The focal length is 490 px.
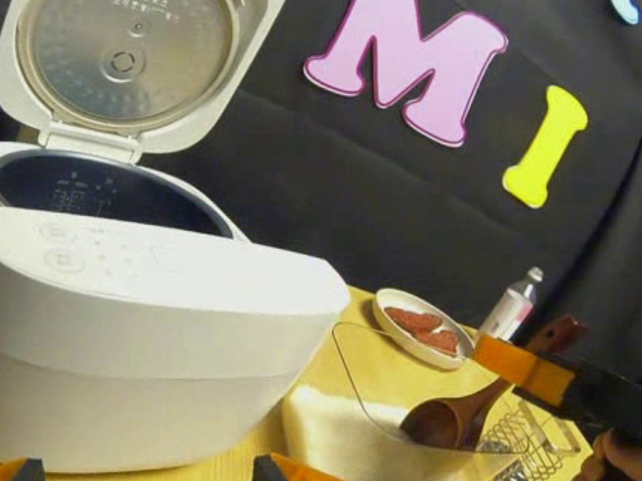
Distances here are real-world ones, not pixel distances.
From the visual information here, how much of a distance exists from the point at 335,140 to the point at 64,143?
53.9 cm

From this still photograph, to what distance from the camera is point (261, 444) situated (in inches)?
15.19

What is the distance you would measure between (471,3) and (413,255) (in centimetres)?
59.7

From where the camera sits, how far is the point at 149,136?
450 millimetres

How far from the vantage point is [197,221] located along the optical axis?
16.63 inches

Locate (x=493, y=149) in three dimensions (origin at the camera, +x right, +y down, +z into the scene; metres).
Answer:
(0.383, -0.210, 0.960)

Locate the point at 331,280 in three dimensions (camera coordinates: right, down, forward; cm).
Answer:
(0.7, 2.8, 30.0)

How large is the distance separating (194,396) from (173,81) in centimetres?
34.3

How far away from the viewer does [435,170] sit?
36.97 inches

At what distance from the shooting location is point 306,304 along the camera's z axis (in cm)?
25.6

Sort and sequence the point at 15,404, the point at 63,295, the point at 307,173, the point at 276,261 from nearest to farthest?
the point at 63,295, the point at 15,404, the point at 276,261, the point at 307,173

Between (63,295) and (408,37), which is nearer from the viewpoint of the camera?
(63,295)

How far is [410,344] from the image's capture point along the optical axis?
0.721 m

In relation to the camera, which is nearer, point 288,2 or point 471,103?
point 288,2

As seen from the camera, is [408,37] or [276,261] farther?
[408,37]

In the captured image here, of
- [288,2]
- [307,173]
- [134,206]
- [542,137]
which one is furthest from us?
[542,137]

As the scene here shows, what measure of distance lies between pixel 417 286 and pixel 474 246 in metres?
0.166

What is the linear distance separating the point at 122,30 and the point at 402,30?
0.598 meters

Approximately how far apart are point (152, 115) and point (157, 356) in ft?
1.070

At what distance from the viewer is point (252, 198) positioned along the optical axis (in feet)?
2.790

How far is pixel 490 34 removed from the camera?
85.6cm

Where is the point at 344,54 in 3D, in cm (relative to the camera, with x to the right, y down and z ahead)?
(6.5, -36.9, 79.9)

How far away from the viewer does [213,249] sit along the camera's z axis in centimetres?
24.9
